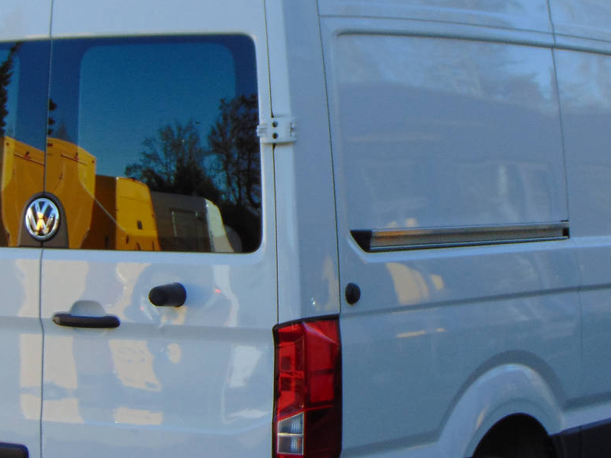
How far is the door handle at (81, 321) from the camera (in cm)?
545.8
